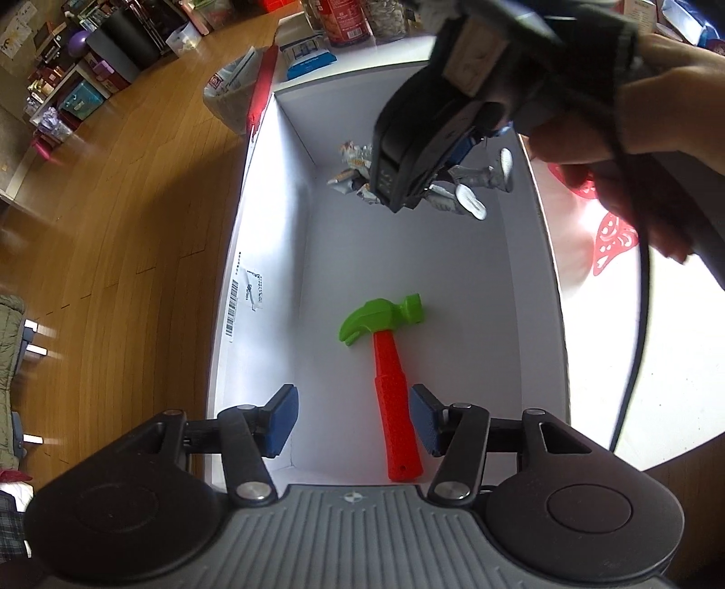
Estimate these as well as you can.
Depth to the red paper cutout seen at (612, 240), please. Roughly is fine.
From the look of it, the red paper cutout seen at (612, 240) is 236 mm from the camera.
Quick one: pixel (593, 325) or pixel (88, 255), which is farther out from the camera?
Of pixel (88, 255) and pixel (593, 325), the more distant from the viewpoint is pixel (88, 255).
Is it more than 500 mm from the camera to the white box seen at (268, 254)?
Nope.
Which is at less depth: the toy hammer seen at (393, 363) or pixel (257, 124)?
Between the toy hammer seen at (393, 363) and pixel (257, 124), the lens is nearest to the toy hammer seen at (393, 363).
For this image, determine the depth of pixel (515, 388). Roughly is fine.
The z-distance from the camera to pixel (515, 388) is 246 mm.
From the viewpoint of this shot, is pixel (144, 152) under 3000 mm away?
Yep.
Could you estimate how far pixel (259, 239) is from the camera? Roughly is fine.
Pixel (259, 239) sits 255 mm from the camera.
